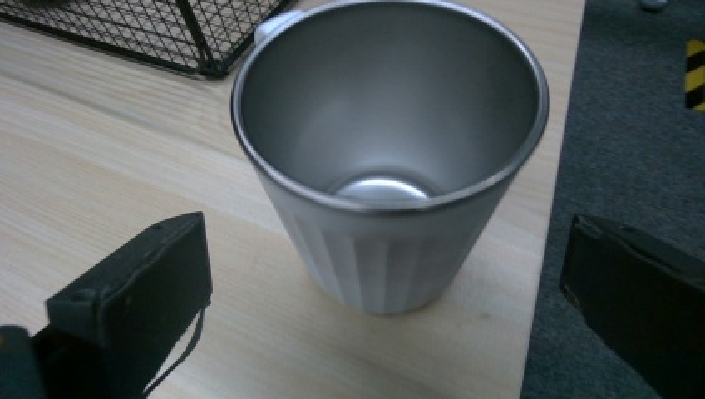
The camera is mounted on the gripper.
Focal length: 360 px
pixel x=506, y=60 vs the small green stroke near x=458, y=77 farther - not in view
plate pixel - not found
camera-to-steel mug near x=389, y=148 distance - 17.3 centimetres
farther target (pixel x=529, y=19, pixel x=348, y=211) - pixel x=529, y=19
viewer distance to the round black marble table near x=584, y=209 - not found
